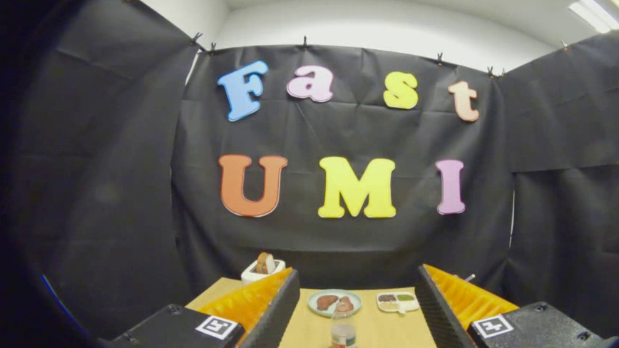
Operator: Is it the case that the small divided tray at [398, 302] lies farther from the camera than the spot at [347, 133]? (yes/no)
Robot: No
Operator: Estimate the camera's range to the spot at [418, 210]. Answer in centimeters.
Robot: 96.6 centimeters from the camera.
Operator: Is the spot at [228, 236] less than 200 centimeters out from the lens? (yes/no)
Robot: Yes
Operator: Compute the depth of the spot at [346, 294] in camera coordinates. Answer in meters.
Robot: The depth is 0.795 meters.
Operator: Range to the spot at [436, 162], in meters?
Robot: Around 0.999 meters.
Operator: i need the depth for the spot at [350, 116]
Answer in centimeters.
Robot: The depth is 105.9 centimeters.
